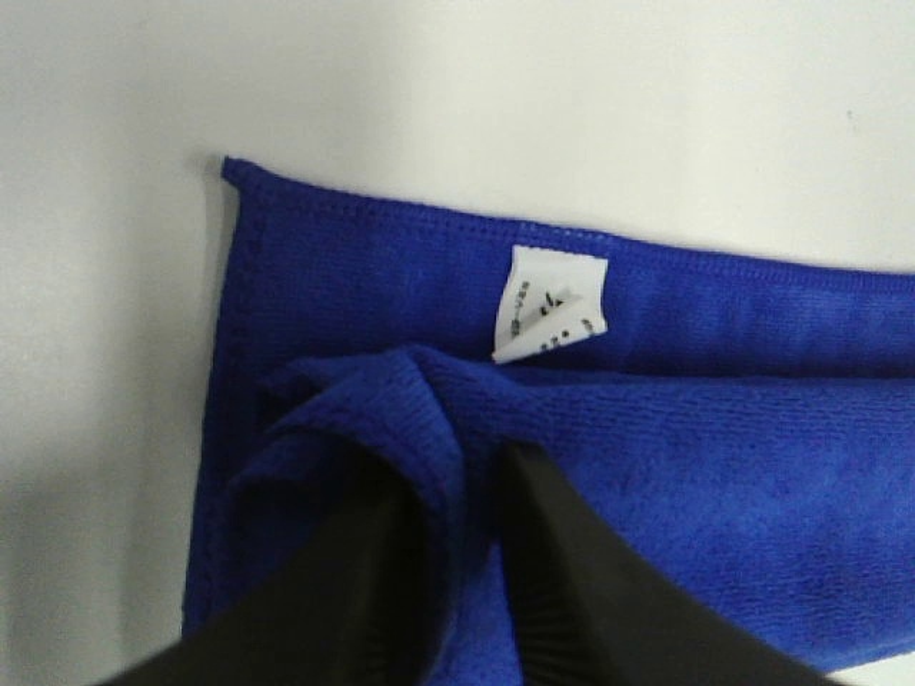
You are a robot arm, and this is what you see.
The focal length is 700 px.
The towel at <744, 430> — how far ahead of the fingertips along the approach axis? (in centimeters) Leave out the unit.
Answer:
2.5
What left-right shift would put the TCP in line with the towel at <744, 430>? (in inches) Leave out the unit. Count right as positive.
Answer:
2.3
